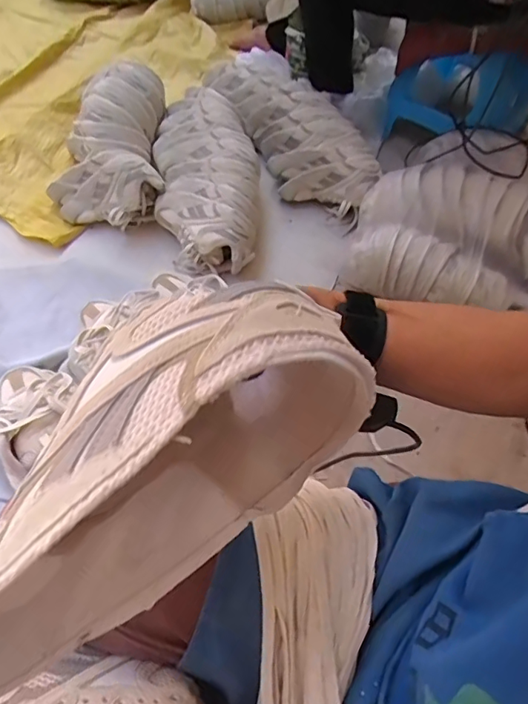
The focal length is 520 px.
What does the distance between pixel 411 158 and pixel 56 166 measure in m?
0.854

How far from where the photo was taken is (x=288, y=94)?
122.3 cm

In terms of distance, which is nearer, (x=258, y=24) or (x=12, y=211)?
(x=12, y=211)

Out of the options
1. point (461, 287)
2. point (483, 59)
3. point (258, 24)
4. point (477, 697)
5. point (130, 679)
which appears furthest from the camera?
point (258, 24)

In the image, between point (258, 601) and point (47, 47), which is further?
point (47, 47)

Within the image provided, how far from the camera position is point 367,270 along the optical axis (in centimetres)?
96.7

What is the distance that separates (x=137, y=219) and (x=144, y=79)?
354 mm

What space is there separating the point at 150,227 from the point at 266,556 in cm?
87.7

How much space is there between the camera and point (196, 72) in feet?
5.000

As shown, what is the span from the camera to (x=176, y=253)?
1049mm

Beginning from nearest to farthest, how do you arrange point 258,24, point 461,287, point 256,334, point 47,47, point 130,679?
point 256,334, point 130,679, point 461,287, point 47,47, point 258,24

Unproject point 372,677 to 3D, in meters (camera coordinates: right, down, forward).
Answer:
(0.066, 0.197, 0.314)

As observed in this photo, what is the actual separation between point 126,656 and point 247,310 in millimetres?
287

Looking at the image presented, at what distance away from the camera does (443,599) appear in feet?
1.028

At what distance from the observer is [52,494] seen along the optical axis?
17.9cm

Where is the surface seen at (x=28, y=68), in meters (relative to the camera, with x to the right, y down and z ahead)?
(-0.656, -0.790, 1.444)

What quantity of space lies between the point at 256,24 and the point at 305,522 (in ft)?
5.768

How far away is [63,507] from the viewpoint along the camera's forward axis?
0.555ft

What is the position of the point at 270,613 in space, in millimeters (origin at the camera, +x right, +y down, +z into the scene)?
(4, 172, 341)

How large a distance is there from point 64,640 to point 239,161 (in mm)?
949

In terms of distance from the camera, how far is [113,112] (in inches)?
43.14

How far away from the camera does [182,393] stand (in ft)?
0.593

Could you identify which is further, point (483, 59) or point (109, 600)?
point (483, 59)
